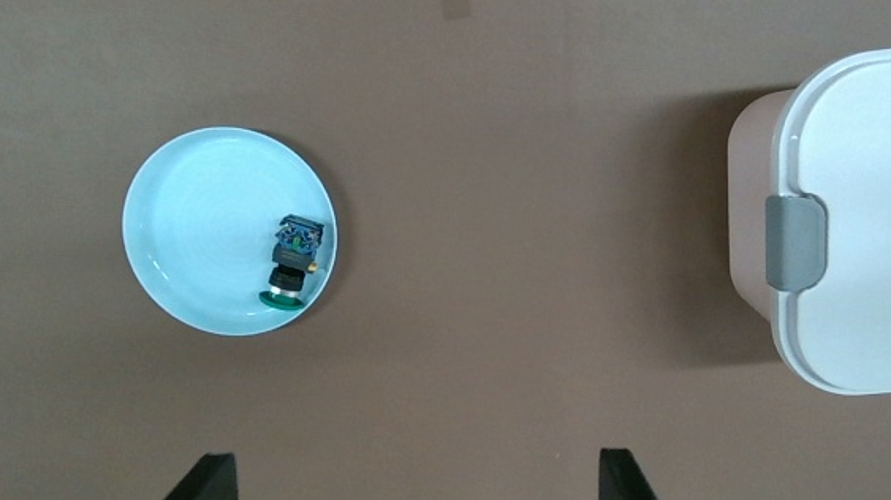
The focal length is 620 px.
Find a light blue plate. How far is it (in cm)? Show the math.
Position in the image: (208, 200)
Opposite edges: (124, 231), (336, 231)
Size in pixels = 336 - 124 = 212 px
Physical size ≈ 18.3 cm
Depth = focal length × physical size / size in pixels = 620 × 18.3 / 212 = 53.5 cm
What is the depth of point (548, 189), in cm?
54.5
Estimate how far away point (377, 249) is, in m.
0.552
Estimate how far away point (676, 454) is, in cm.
59.7
